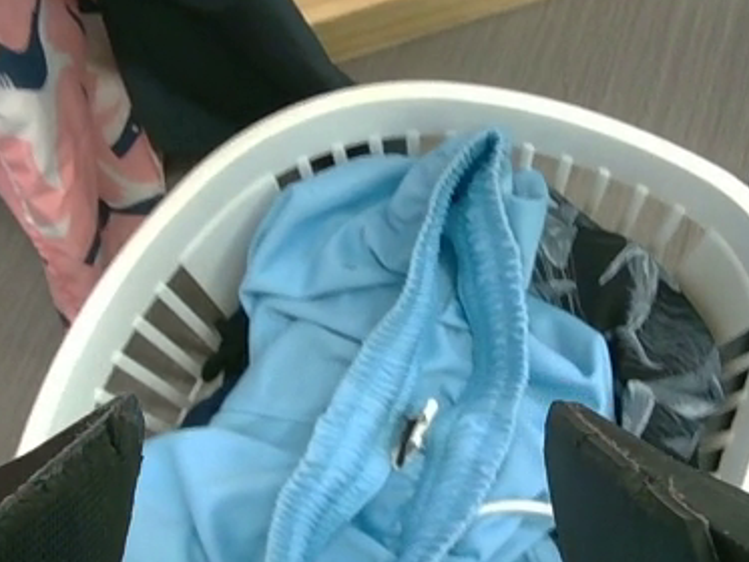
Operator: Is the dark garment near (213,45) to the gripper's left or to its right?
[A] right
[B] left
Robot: [B] left
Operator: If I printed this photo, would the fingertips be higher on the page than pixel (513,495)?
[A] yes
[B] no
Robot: [A] yes
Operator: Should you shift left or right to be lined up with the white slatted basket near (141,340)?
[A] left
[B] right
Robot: [A] left
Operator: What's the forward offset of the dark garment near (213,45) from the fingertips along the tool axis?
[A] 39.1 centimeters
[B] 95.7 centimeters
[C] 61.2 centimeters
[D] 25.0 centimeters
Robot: [A] 39.1 centimeters
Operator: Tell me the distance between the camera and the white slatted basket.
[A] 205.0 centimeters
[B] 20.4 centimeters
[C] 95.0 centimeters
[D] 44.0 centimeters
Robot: [D] 44.0 centimeters
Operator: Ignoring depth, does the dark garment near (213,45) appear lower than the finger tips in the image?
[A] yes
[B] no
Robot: [B] no
